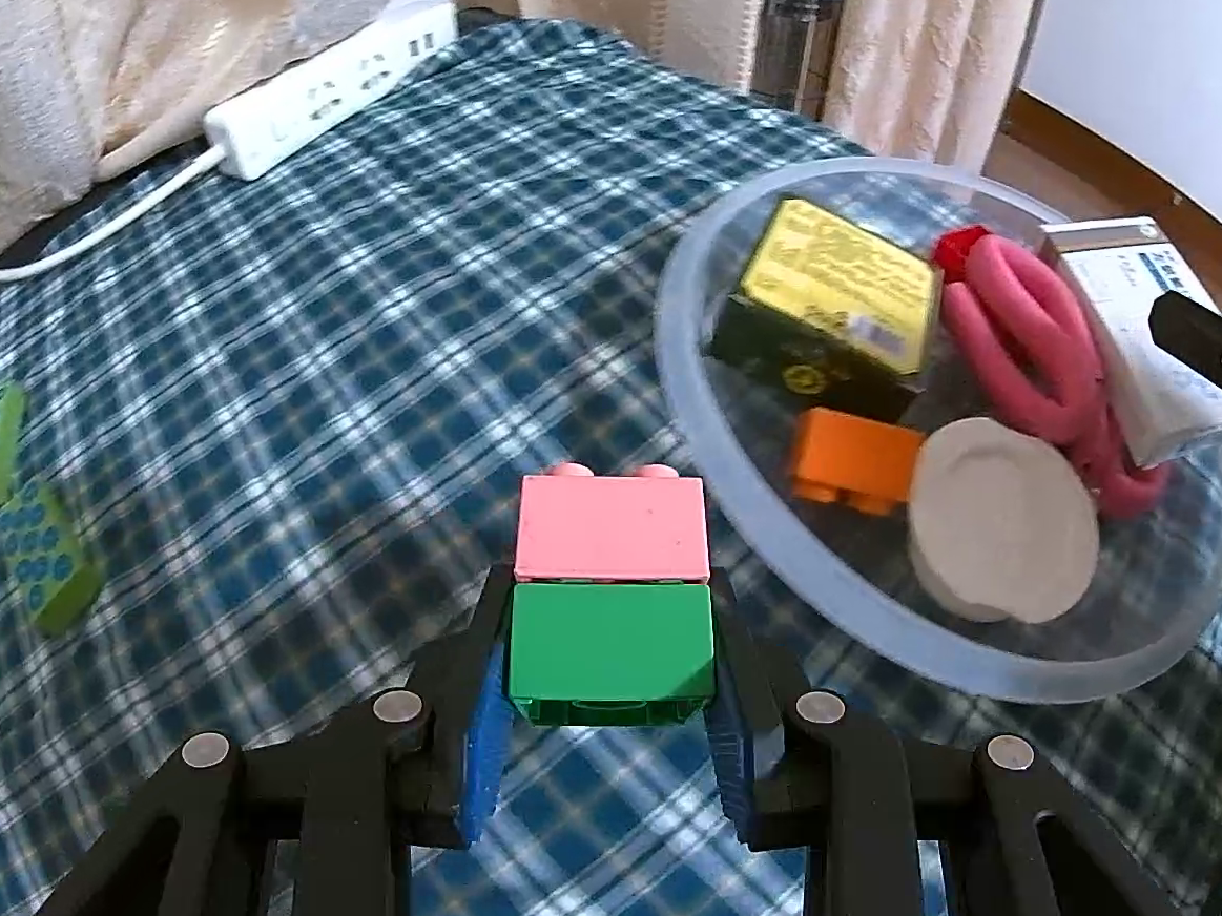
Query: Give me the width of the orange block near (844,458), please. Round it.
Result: 1 inch
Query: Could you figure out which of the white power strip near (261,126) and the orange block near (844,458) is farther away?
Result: The white power strip
